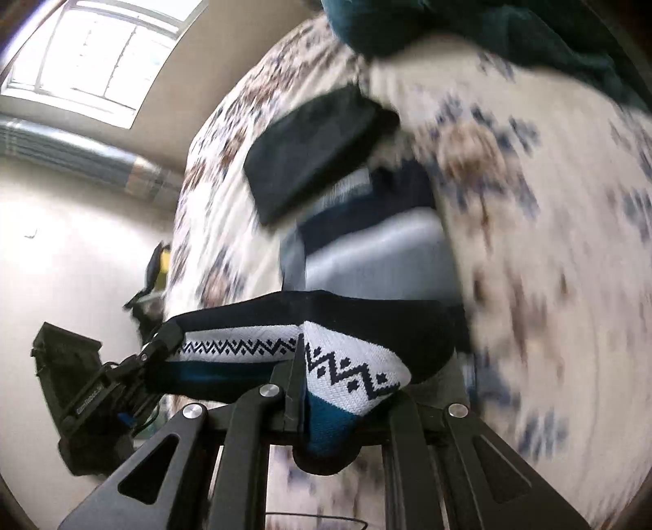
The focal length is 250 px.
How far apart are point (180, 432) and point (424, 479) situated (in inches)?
2.78

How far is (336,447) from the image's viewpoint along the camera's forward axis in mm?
68

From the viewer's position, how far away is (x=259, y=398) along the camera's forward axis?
7.8cm

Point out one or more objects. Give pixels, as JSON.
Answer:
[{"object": "sweater", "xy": [378, 261]}, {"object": "blanket", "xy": [549, 244]}, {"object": "black garment", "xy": [309, 150]}, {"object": "bright window", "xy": [97, 53]}]

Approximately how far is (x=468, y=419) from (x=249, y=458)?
0.070 metres

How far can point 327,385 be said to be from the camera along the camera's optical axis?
3.24 inches

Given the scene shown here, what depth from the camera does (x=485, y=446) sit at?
53mm

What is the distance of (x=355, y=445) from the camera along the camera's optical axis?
0.071 metres

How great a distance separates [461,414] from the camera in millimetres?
68

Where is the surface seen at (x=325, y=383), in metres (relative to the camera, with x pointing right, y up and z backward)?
(-0.001, -0.038, -0.083)

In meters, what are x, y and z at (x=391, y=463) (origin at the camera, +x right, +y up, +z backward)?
(0.017, -0.051, -0.052)

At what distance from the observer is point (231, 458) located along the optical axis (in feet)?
0.162

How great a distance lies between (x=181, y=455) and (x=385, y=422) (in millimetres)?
65

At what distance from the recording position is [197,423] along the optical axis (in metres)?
0.062
